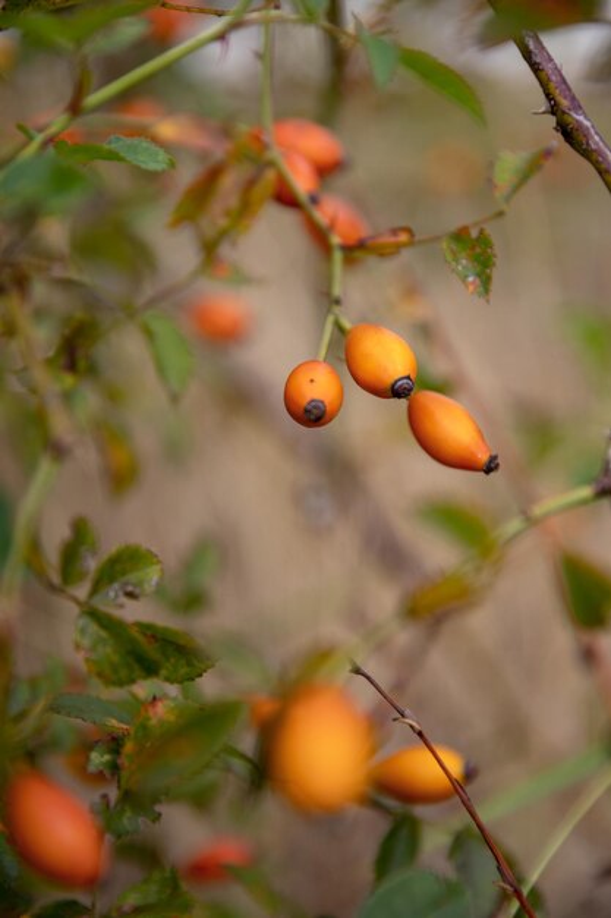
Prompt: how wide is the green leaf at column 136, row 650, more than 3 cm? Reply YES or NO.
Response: NO

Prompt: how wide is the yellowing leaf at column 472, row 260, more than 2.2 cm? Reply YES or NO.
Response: NO

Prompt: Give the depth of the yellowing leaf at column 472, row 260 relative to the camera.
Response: It's roughly 0.321 m from the lens.

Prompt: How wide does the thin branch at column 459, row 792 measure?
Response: 0.002 m wide.

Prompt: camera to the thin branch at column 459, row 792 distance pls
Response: About 0.307 m.

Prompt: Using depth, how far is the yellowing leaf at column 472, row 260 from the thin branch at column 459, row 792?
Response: Looks like 0.108 m.

